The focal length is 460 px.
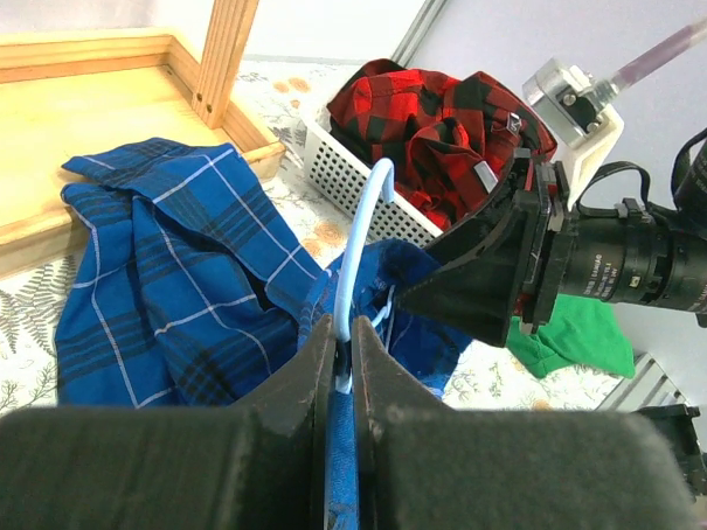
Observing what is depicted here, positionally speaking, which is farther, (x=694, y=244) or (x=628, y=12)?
(x=628, y=12)

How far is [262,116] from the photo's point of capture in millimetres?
654

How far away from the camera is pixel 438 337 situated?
0.315 m

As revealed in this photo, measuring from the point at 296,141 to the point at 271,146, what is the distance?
12.1cm

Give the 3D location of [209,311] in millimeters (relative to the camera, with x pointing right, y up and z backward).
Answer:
(-128, -41, -403)

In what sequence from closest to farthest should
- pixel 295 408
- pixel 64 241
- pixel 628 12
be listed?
pixel 295 408, pixel 64 241, pixel 628 12

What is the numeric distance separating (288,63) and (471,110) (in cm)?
36.0

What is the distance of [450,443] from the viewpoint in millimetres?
32

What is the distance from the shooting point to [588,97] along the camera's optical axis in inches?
9.02

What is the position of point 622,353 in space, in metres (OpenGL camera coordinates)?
(0.412, -0.135, -0.688)

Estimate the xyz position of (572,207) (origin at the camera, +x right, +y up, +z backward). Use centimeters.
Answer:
(12.2, 3.2, -25.2)

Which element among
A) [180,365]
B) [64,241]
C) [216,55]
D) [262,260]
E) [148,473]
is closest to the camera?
[148,473]

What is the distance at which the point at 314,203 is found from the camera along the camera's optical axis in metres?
0.599

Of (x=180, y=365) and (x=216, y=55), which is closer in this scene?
(x=180, y=365)

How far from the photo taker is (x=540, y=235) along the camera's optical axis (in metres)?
0.242

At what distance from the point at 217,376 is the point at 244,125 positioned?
0.330 m

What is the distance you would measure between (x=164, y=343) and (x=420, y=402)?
0.337m

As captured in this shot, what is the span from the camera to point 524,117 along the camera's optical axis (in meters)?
0.558

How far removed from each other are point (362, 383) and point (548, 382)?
0.598 meters

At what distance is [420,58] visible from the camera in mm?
938

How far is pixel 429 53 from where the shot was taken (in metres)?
0.919

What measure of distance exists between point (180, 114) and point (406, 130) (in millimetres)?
285

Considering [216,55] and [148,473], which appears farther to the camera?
[216,55]
